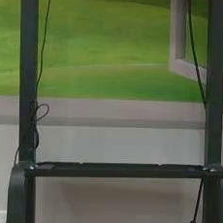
Operator: What's the distance to the black TV stand seen at (121, 170) from the camera position?
Robot: 88.4 cm.
Operator: In this image, is the spot at pixel (63, 92) over 55 cm away from the camera?
Robot: Yes.
Operator: distance from camera to the spot at pixel (100, 0)?
Robot: 121.1 cm.
Operator: Report the depth value at the spot at pixel (126, 49).
Robot: 120.9 cm.
